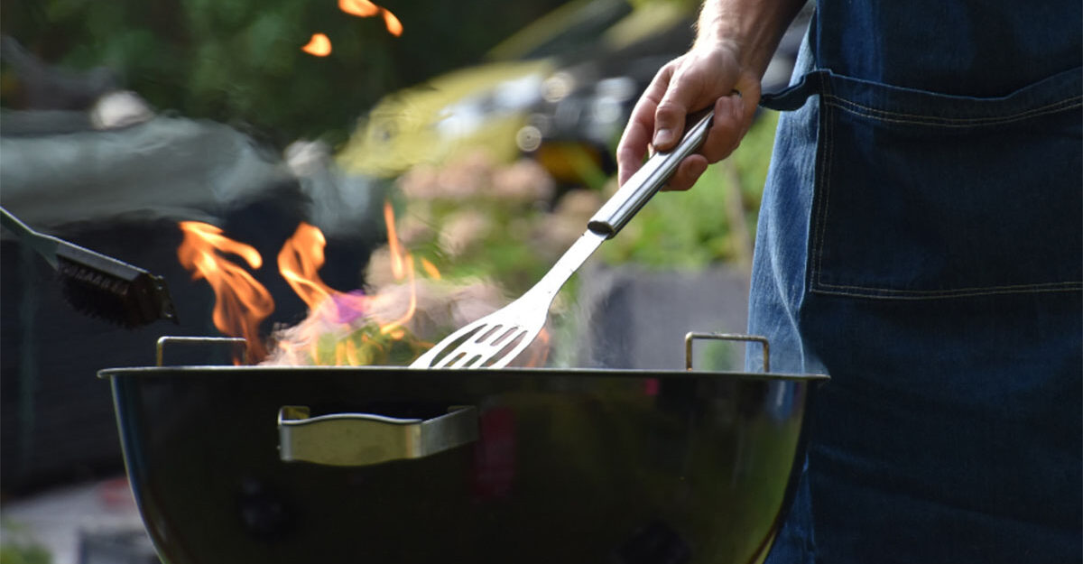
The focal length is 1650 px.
the grill bowl handle at (369, 437) depth (from camera):
116 centimetres
the surface at (1027, 274) camera range:
146 centimetres
depth reading for the surface at (930, 18):
148 centimetres
estimated depth of the spatula handle at (648, 180):
142 centimetres
the grill bowl handle at (369, 437) ↔ the spatula handle at (648, 180) distance:
39 centimetres
